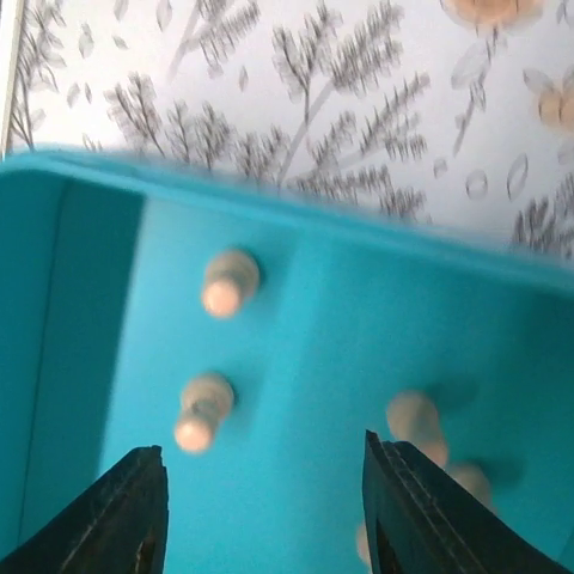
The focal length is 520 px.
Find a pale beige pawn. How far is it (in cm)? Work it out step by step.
Position in the image: (413, 413)
Edge pixels: (390, 404), (444, 438)
Span in pixels = √((444 - 390)² + (438 - 404)²) = 64 px
Actual span ≈ 1.8 cm
Distance = focal length × actual span / span in pixels = 520 × 1.8 / 64 = 14.6 cm
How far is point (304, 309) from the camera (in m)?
0.157
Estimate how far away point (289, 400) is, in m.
0.165
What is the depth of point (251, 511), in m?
0.176
